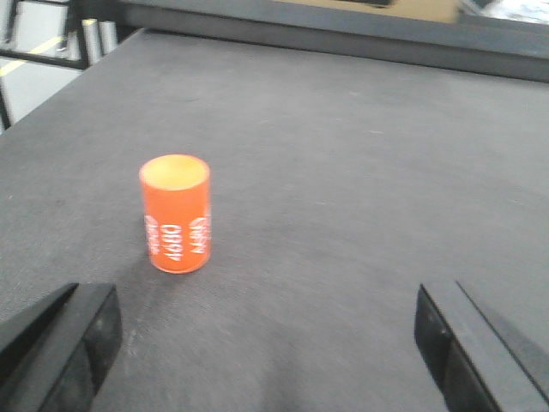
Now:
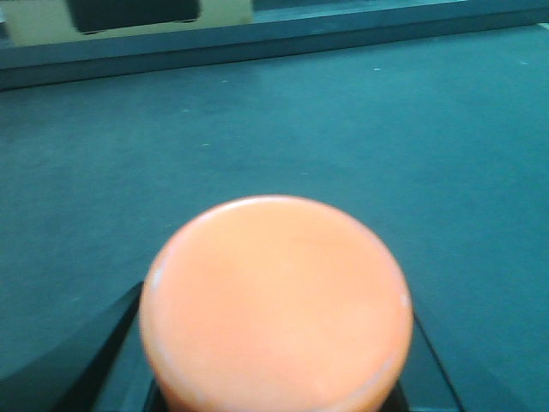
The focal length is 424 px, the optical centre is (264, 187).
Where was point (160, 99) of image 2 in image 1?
[329, 78]
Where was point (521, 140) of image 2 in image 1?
out of view
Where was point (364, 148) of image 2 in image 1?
out of view
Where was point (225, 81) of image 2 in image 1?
[406, 80]
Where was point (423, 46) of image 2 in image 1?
out of view
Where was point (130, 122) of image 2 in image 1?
[292, 89]
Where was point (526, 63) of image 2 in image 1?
out of view
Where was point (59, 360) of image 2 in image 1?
on the gripper
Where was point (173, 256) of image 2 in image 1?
moved
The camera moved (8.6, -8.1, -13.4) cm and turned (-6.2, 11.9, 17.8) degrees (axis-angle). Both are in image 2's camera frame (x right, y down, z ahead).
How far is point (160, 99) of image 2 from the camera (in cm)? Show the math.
In image 1: (329, 78)
Lens distortion: small
With the camera's turn undone = (329, 78) rotated by (6.2, -11.9, -17.8) degrees = (198, 27)
Shift in y = 27 - 99 = -72 px
Pixels from centre = 27 - 187 = -160 px
Depth = (focal length · move down - pixels from centre · move ahead) / shift = (424 · (-8.1) - (-160) · (-13.4)) / (-72) = (-3434.4 - 2144) / (-72) = -5578.4 / (-72) = 77.5 cm
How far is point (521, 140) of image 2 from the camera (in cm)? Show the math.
In image 1: out of view, so can't triangulate
Depth ≈ 66.1 cm
